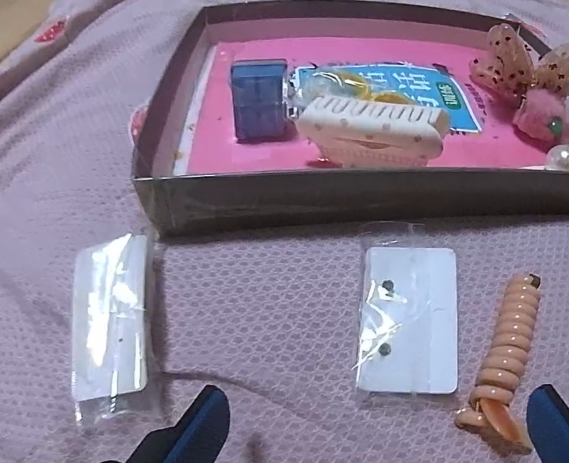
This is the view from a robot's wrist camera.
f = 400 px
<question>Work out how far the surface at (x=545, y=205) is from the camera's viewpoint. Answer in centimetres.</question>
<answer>19 cm.</answer>
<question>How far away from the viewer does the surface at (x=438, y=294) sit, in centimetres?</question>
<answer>16 cm.</answer>
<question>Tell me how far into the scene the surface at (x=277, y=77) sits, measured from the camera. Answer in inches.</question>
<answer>8 in.</answer>
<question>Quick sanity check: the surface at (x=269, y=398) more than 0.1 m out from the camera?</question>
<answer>Yes.</answer>
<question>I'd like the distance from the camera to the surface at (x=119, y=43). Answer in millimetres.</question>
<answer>323 mm.</answer>
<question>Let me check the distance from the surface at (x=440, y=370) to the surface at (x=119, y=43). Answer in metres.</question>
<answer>0.37 m.</answer>
